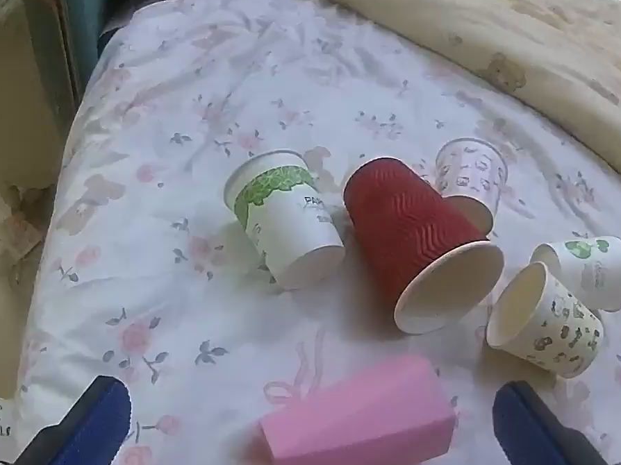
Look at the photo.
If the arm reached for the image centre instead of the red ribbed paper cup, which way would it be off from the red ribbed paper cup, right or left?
Left
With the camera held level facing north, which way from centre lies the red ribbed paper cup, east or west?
East
